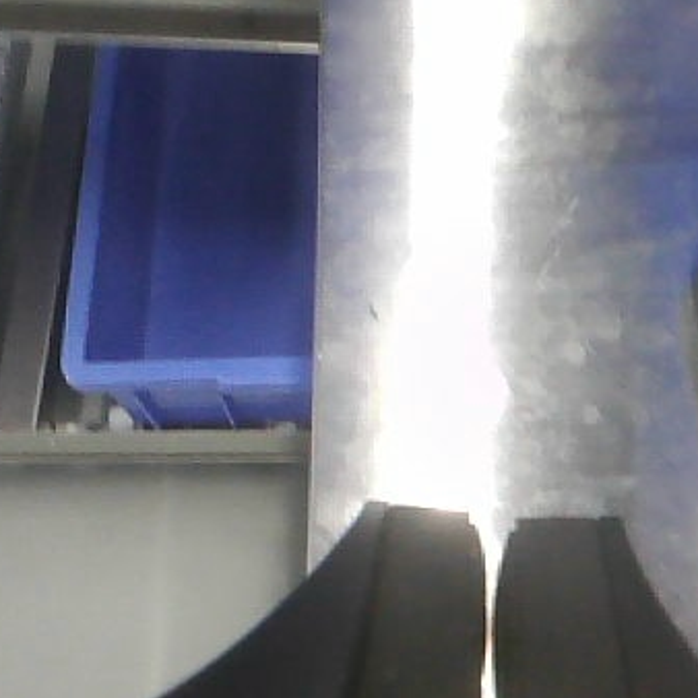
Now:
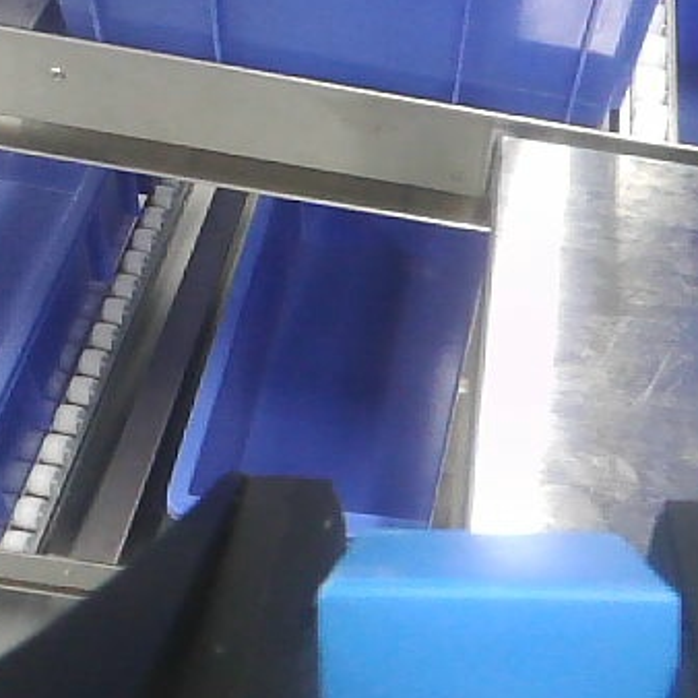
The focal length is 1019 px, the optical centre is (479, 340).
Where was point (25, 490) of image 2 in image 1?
out of view
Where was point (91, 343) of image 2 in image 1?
out of view
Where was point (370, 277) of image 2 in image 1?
[259, 73]
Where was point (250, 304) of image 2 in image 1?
[121, 132]
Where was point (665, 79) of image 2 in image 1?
out of view
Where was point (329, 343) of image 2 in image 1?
[224, 157]
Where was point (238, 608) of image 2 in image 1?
on the gripper
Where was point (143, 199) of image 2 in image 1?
out of view
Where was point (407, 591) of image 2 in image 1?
out of view
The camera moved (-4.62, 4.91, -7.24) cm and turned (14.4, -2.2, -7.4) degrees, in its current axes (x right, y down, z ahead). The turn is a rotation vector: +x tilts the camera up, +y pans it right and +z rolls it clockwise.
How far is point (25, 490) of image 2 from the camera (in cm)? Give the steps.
In image 1: out of view, so can't triangulate
Depth by eye ≈ 103.6 cm
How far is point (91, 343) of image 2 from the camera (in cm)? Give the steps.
In image 1: out of view, so can't triangulate
Depth by eye ≈ 117.0 cm
